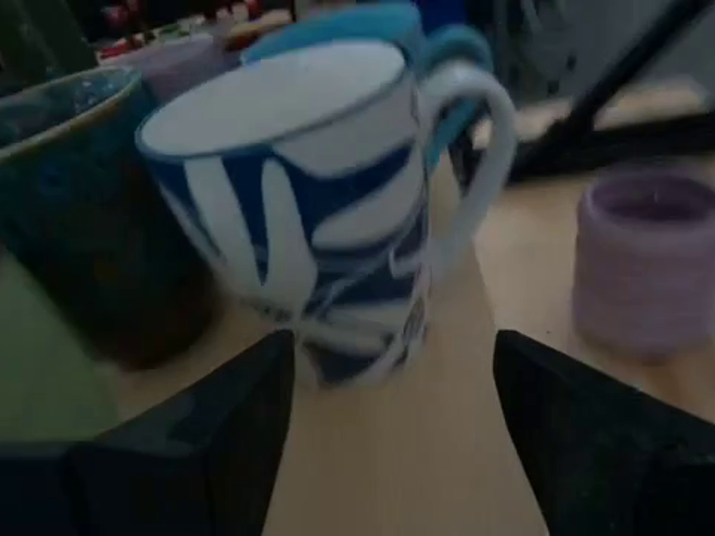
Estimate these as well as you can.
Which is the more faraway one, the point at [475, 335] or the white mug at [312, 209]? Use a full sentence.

Between the point at [475, 335] and the white mug at [312, 209], the more distant from the lens is the point at [475, 335].

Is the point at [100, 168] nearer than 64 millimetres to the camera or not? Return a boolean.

False

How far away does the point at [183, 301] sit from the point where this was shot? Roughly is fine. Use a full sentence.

The point at [183, 301] sits 211 millimetres from the camera.

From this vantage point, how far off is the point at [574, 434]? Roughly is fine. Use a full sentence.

Relative to the camera, the point at [574, 434] sits at a depth of 76 millimetres.

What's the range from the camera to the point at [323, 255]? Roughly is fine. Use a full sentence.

In this image, the depth of the point at [323, 255] is roughly 134 millimetres.

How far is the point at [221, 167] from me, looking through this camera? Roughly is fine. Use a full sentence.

The distance from the camera to the point at [221, 167] is 115 millimetres.

